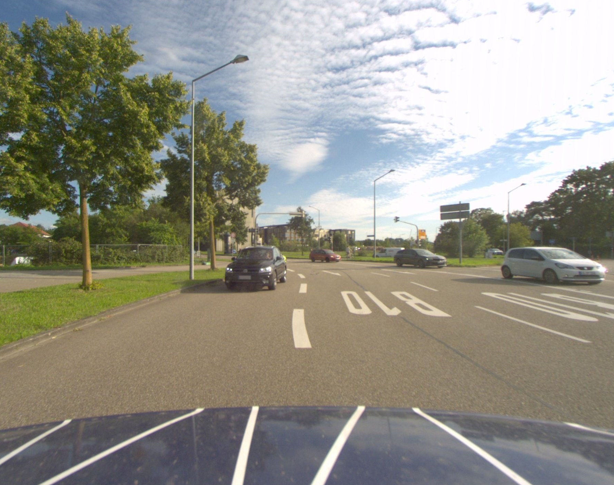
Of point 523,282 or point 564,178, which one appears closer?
point 523,282

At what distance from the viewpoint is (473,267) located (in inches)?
1017

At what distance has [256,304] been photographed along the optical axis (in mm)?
9184

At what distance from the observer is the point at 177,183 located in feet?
55.9

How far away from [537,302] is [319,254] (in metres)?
27.2

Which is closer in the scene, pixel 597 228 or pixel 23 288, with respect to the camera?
pixel 23 288

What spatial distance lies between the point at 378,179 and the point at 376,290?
28518 millimetres

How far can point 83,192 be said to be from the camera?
29.6ft

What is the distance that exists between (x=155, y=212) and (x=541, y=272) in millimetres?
39641

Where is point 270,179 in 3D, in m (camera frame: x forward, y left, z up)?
(21.17, 2.69, 4.23)

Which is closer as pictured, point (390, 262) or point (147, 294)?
point (147, 294)

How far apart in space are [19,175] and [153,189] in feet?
13.5

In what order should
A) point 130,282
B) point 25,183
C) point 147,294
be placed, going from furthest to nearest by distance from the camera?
point 130,282 > point 147,294 > point 25,183

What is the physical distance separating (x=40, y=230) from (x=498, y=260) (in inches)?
3529

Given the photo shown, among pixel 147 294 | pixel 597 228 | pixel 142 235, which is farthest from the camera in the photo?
pixel 597 228

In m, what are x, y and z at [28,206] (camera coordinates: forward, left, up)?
(6.94, 7.14, 0.92)

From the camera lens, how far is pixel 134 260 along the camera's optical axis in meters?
26.7

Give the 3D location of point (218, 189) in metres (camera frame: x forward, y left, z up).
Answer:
(20.70, 6.23, 3.65)

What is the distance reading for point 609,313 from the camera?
8.68 metres

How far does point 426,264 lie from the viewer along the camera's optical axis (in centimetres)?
2524

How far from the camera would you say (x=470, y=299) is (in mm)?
10494

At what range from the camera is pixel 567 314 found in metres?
8.48

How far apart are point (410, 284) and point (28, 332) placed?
13.3 m
